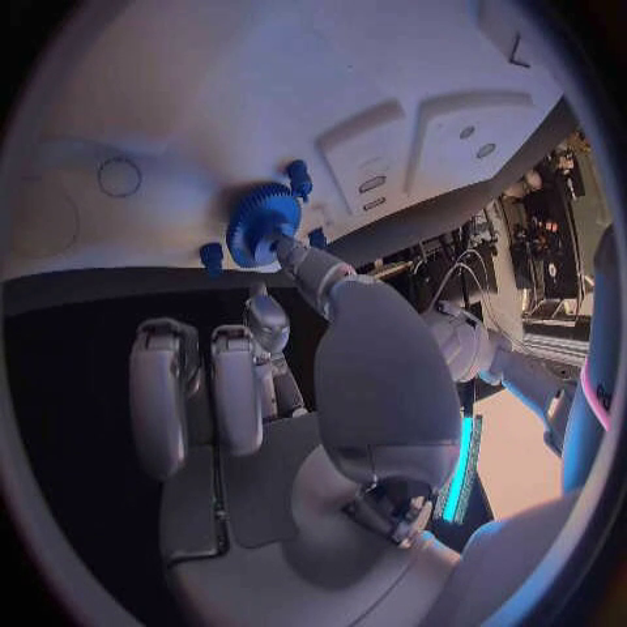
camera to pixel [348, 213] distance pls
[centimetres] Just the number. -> 18.5
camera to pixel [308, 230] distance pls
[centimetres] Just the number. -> 19.8
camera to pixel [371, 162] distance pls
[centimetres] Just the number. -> 10.1
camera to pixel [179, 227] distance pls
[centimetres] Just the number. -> 10.3
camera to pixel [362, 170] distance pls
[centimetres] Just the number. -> 10.7
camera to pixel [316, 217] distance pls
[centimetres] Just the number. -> 17.5
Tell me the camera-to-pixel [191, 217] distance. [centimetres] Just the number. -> 10.0
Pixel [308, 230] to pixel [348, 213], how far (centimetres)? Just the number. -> 4.8
